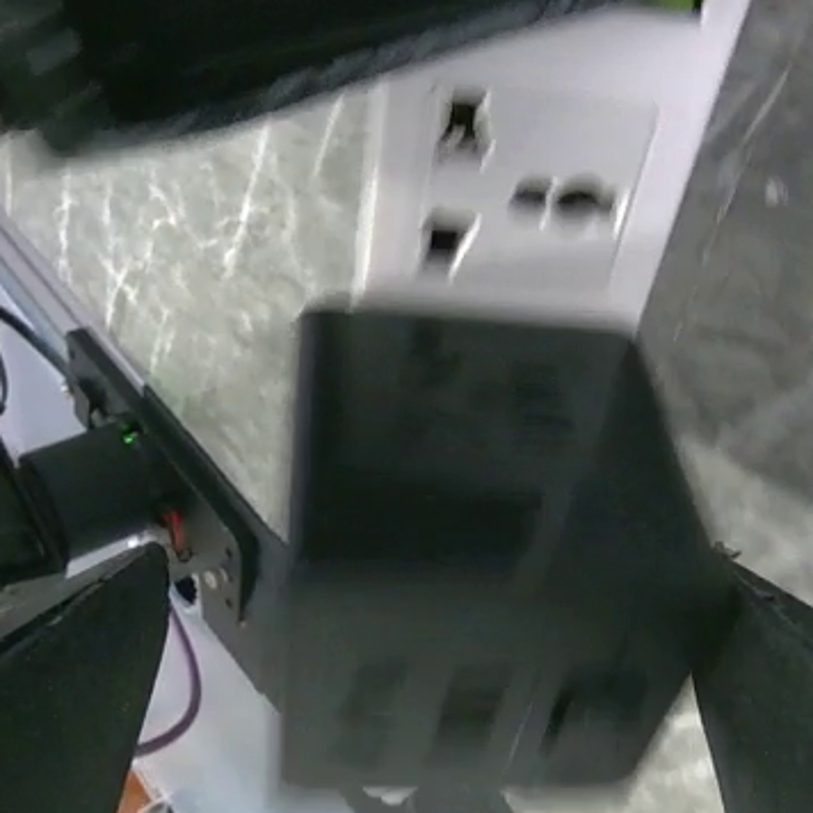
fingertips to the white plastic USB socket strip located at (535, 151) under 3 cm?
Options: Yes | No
No
